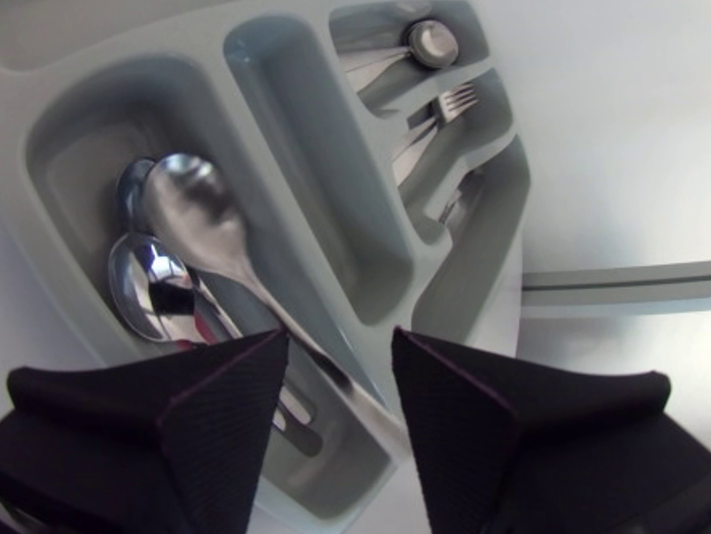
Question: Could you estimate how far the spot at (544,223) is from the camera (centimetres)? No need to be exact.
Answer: Roughly 67 centimetres

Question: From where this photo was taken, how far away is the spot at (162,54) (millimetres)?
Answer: Roughly 79 millimetres

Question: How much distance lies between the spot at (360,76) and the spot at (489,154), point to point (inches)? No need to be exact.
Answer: Roughly 5 inches

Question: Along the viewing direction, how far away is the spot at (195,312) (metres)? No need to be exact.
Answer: Roughly 0.13 metres

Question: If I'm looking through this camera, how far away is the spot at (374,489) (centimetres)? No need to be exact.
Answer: Roughly 15 centimetres

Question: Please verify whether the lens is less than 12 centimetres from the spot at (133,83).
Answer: Yes

